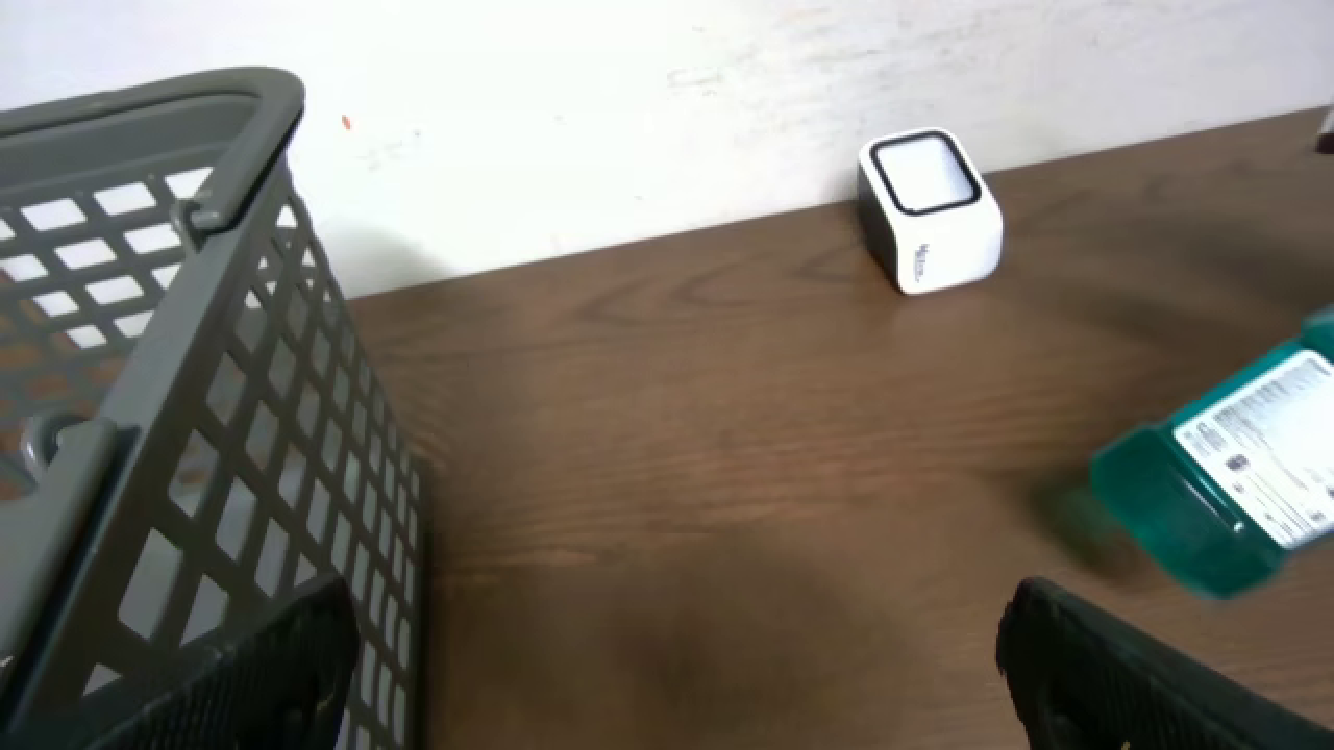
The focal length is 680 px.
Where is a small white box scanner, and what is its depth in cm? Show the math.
Pixel: (928, 209)
Opposite edges: (909, 131), (948, 286)
Size in the image = sqrt((948 - 909)^2 + (286 - 131)^2) = 160 px
Real size ≈ 13.8 cm
Depth = focal length * real size / size in the image = 680 * 13.8 / 160 = 58.6 cm
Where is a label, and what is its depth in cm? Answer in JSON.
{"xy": [1257, 438], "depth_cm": 27.5}
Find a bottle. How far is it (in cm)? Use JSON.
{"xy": [1216, 480], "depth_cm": 27.8}
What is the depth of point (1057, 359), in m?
0.488
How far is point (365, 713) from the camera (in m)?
0.280
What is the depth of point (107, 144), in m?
0.316
